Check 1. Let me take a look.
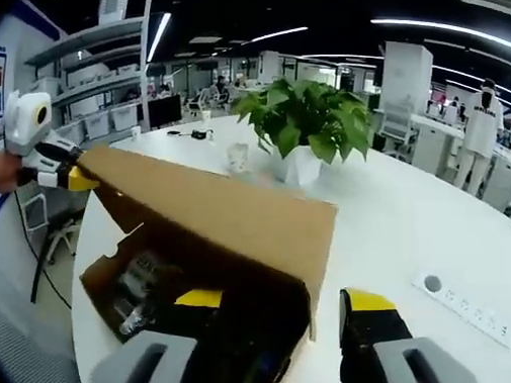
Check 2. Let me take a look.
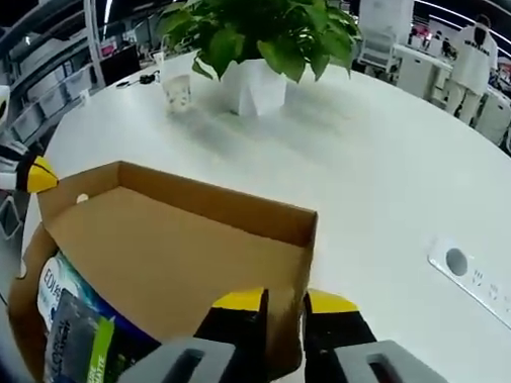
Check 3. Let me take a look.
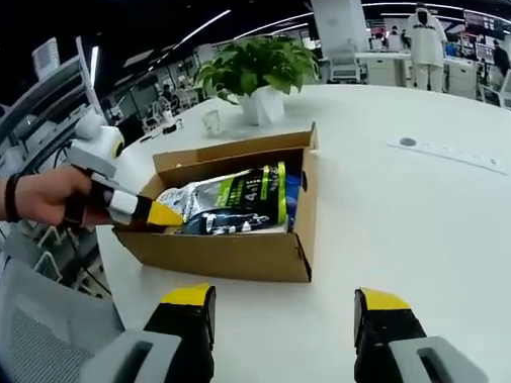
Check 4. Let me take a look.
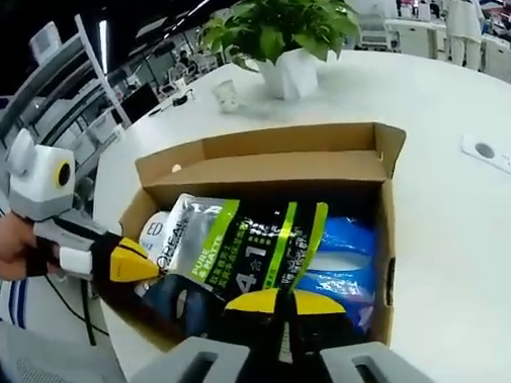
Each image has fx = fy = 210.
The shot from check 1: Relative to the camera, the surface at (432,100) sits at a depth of 3.920 m.
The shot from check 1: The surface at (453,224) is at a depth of 0.396 m.
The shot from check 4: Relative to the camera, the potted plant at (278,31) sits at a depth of 0.332 m.
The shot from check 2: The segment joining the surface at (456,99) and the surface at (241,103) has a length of 2.515 m.
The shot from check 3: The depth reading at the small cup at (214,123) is 0.726 m.
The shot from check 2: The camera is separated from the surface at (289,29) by 0.280 m.
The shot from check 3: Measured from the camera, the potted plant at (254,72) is 0.557 m away.
